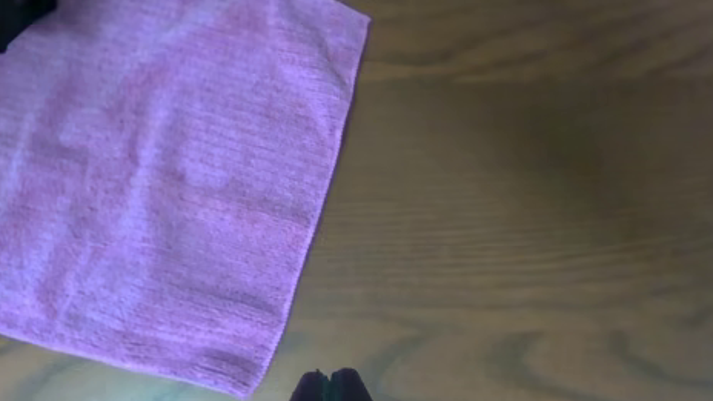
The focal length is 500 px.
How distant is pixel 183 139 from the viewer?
355mm

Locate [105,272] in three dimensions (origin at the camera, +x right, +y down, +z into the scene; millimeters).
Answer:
(-175, 50, 333)

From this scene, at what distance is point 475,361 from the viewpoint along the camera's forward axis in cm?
33.5

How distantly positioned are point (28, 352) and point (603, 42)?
0.467 metres

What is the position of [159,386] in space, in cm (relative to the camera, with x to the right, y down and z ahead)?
(-13.4, 12.6, 32.3)

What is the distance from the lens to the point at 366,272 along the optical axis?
34.4cm

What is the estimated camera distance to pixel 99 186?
1.132ft

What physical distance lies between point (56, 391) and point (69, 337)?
0.122 ft

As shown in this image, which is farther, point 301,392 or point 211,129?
point 211,129

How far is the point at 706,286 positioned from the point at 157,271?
0.376 metres

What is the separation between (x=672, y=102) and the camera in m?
0.377

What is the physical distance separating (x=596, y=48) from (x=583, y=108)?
0.158 feet

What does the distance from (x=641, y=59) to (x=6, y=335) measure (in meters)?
0.495

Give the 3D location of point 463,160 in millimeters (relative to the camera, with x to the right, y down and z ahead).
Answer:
(75, -28, 362)

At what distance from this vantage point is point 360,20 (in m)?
0.379

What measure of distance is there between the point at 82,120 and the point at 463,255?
0.954 ft

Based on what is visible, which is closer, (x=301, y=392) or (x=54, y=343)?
(x=301, y=392)

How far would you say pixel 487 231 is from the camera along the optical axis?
0.353 m

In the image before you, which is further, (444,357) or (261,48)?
(261,48)

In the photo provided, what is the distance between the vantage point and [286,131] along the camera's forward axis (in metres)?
0.359

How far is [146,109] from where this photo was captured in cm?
35.7
